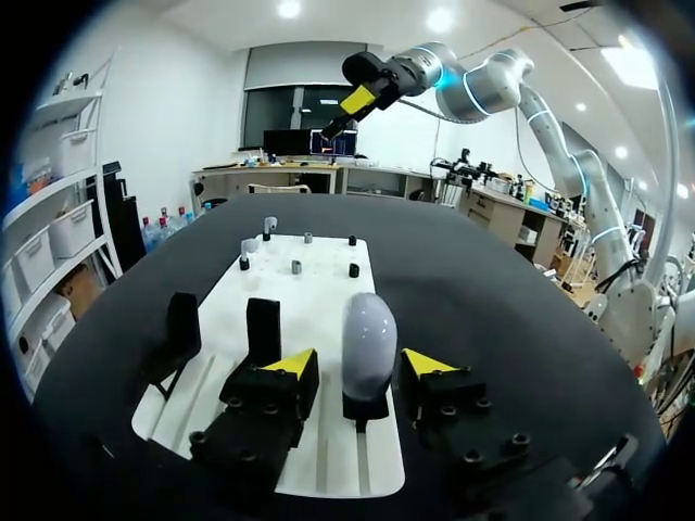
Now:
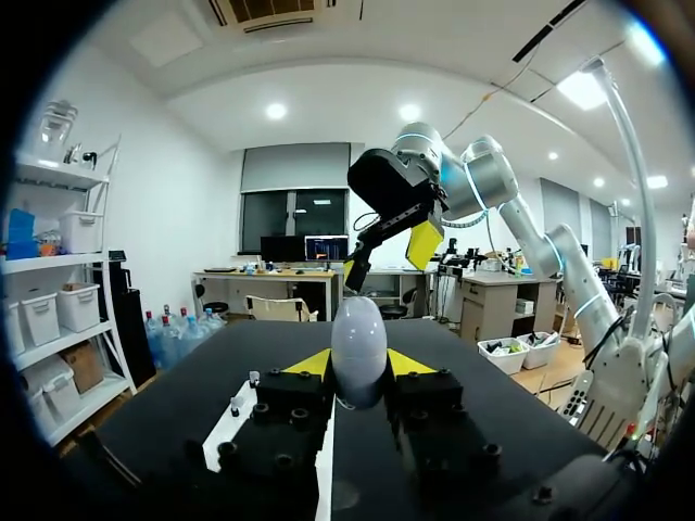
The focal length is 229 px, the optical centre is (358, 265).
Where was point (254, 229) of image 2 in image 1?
[257, 124]
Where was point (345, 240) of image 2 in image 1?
[353, 135]
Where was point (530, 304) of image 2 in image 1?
[533, 234]
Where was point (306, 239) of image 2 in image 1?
[312, 132]
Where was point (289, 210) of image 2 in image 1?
[295, 105]
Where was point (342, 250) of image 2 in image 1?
[349, 144]
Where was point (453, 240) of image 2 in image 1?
[466, 150]
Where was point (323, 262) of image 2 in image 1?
[328, 156]
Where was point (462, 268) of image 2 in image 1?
[472, 179]
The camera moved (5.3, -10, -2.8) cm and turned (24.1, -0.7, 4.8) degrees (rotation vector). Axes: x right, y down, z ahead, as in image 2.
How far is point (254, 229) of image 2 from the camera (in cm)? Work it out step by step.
Same point in image 1: (257, 124)
Lens distortion: too large to triangulate
Depth by eye ~ 308.0 cm
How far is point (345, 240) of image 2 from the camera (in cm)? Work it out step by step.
Same point in image 1: (353, 135)
Lens distortion: too large to triangulate
Depth by eye ~ 282.3 cm
